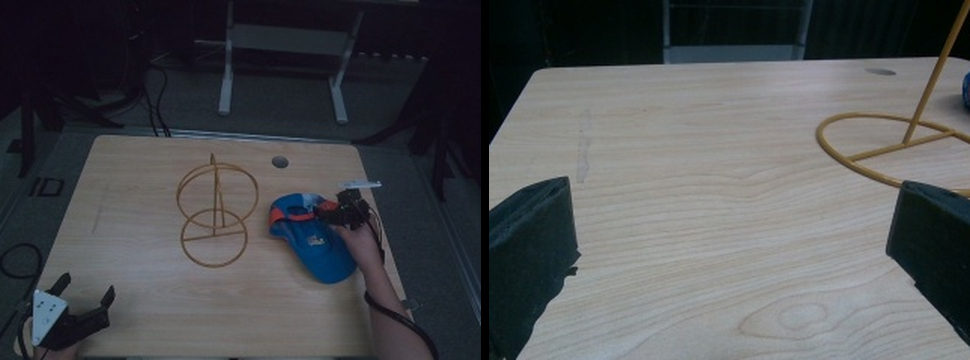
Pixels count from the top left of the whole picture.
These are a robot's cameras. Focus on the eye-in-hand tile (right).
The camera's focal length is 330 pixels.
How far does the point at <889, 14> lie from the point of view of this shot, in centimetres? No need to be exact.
224 cm.
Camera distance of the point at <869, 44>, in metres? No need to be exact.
Estimated at 2.38 m.
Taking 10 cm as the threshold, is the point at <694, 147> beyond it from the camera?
Yes
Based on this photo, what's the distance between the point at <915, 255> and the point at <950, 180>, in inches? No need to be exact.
Roughly 9 in in a straight line.
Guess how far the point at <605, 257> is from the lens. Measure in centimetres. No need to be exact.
Around 18 cm.
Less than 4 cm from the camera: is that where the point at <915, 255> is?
No
